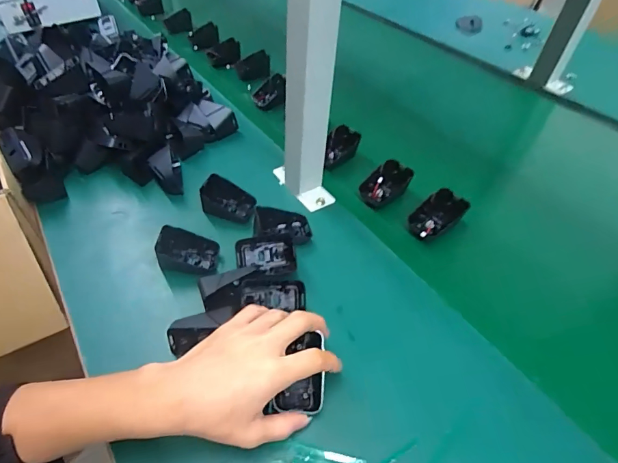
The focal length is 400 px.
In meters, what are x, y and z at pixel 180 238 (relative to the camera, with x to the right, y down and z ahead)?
(-0.153, 0.009, 0.460)

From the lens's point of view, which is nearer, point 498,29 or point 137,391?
point 137,391

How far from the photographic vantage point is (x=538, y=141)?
0.79 metres

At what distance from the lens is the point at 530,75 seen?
2.695ft

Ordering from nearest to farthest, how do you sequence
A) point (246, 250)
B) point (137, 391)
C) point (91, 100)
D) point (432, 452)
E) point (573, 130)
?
point (137, 391) < point (432, 452) < point (246, 250) < point (91, 100) < point (573, 130)

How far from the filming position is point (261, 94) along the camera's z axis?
29.18 inches

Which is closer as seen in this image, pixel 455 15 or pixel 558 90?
pixel 558 90

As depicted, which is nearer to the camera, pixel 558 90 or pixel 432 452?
pixel 432 452

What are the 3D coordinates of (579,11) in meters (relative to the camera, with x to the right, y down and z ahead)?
(0.447, -0.367, 0.715)

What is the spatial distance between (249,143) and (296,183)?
0.14 meters

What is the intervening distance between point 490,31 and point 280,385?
1.01m

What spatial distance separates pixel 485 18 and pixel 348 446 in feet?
3.46

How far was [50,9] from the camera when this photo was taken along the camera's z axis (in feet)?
2.66

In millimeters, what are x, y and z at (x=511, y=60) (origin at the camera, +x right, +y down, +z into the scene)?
(428, -367, 902)

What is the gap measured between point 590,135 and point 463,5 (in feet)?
1.64

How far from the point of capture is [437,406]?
0.38 m

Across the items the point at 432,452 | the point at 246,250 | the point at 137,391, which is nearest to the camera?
the point at 137,391

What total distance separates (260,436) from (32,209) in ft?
1.33

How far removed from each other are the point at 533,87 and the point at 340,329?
0.68 meters

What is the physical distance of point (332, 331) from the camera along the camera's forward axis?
0.43 m

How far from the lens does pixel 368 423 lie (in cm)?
36.5

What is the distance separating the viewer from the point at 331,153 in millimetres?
634

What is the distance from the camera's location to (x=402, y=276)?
470 millimetres
